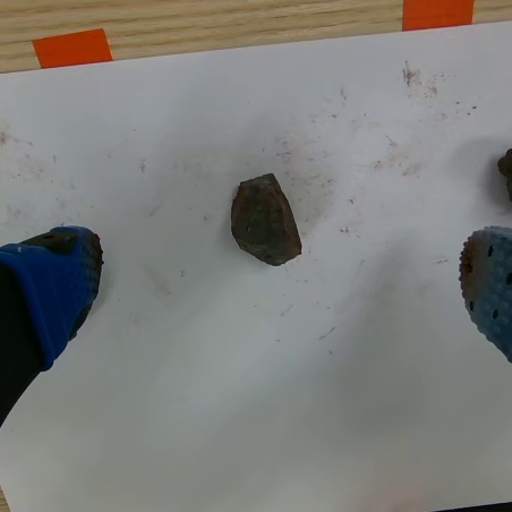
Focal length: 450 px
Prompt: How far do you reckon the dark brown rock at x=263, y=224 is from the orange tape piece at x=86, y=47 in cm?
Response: The distance is about 7.0 cm.

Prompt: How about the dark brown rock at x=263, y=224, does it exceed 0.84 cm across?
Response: Yes.

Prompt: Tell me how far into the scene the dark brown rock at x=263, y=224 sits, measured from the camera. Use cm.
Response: Depth: 12.6 cm.

